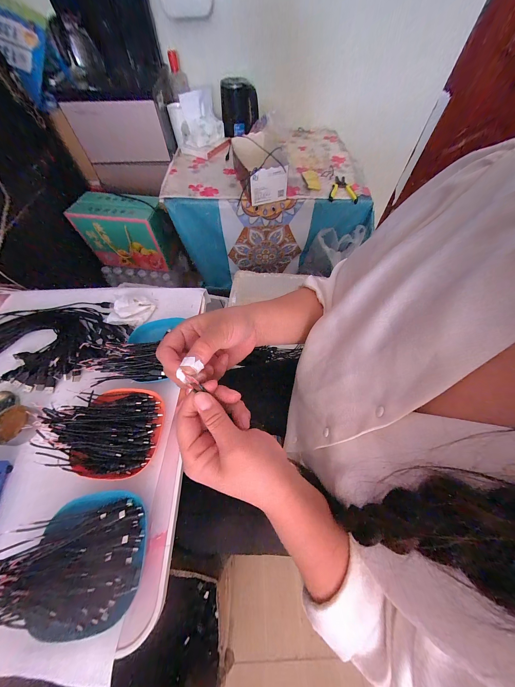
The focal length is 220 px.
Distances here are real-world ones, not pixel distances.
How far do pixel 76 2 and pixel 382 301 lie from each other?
119.5 cm

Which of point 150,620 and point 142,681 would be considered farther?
point 142,681

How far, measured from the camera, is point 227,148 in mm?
883

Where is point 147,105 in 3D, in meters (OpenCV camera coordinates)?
(-0.341, -0.737, 0.671)

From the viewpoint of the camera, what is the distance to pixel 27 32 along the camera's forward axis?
0.651m

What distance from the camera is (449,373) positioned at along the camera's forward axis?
0.165 metres

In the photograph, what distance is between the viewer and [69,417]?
35.1cm

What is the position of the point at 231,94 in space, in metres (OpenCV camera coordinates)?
(-0.092, -0.877, 0.765)

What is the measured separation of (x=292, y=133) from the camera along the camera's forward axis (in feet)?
3.124

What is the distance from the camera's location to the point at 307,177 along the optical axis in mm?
773

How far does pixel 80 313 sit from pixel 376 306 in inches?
23.17

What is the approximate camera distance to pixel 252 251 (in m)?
0.888

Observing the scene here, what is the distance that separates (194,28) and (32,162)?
0.719m

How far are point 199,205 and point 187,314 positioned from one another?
0.437 meters

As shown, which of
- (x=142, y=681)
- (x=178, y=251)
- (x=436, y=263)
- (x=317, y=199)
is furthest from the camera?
(x=178, y=251)

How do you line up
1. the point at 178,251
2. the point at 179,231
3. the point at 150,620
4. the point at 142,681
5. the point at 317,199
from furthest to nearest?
the point at 178,251, the point at 179,231, the point at 317,199, the point at 142,681, the point at 150,620

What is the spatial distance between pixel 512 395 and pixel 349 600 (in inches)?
8.46

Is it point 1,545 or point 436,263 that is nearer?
point 436,263

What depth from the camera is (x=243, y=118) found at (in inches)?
35.13

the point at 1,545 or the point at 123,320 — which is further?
the point at 123,320

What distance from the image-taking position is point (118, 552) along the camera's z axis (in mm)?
289

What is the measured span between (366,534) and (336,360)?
0.548 ft

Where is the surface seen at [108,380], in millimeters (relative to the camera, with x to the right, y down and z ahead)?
(-269, 67, 391)
